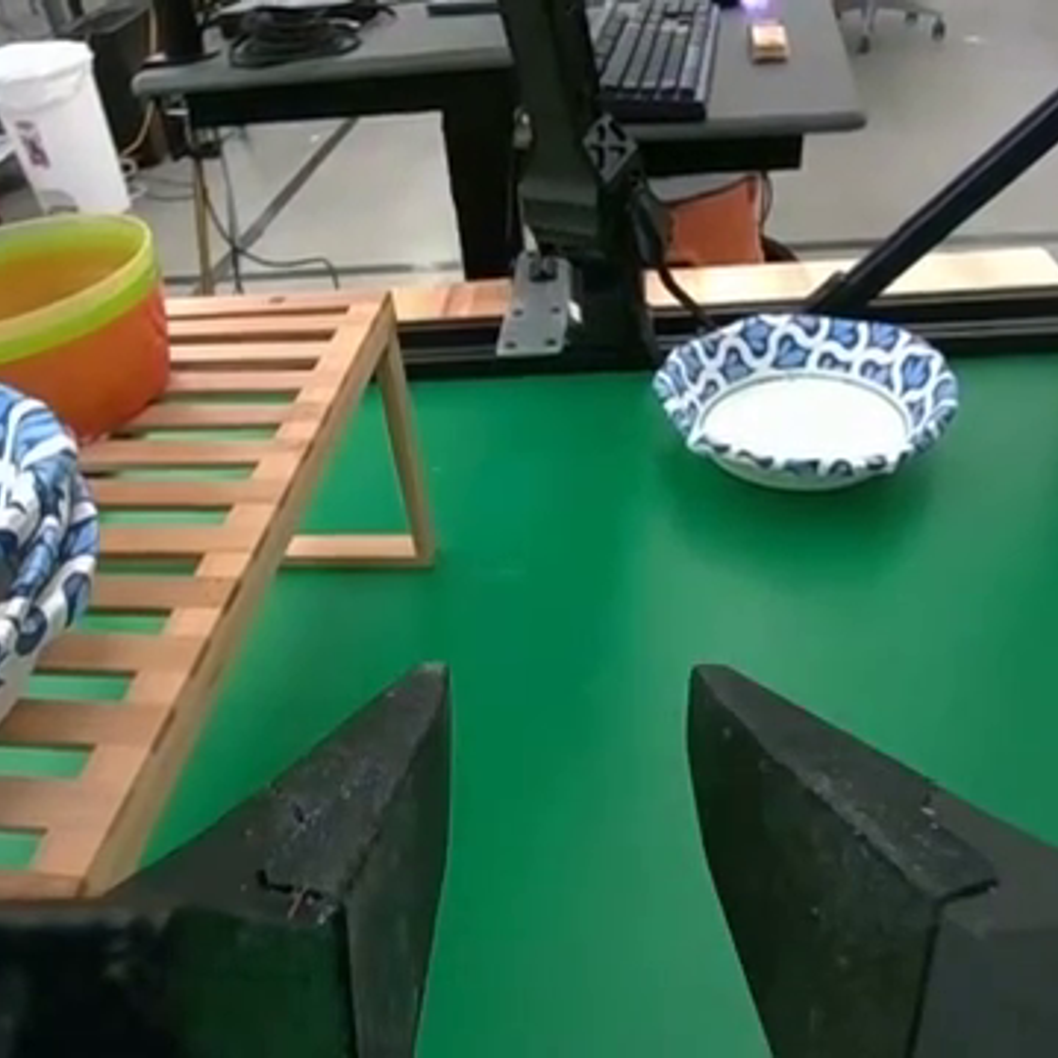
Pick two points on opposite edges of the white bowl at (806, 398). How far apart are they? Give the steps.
Real span ~ 17.1 cm
Opposite edges: (662, 402), (956, 402)
Apparent span = 956 - 662 = 294 px
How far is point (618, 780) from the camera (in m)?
0.431
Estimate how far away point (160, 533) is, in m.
0.331
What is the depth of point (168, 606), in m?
0.299
